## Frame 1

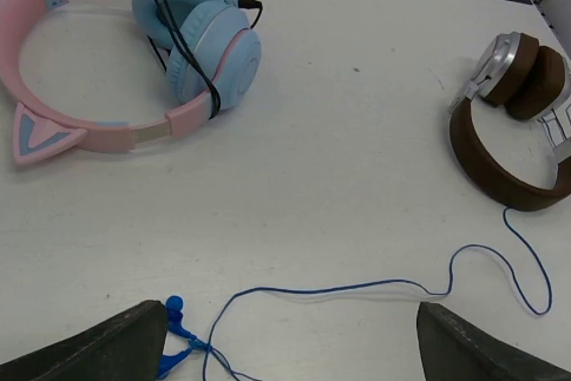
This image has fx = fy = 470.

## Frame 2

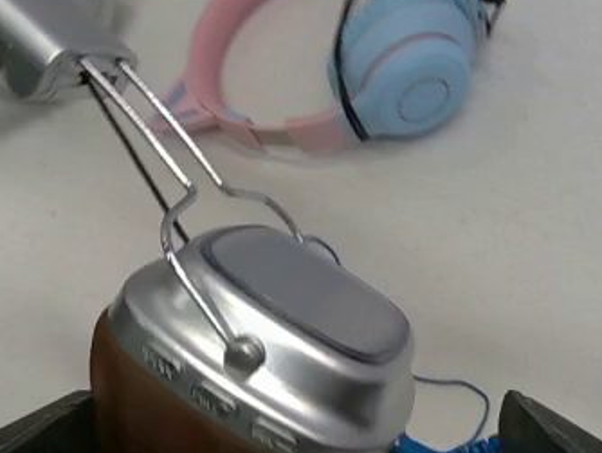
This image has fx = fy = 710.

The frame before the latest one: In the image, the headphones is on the left.
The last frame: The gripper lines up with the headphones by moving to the right.
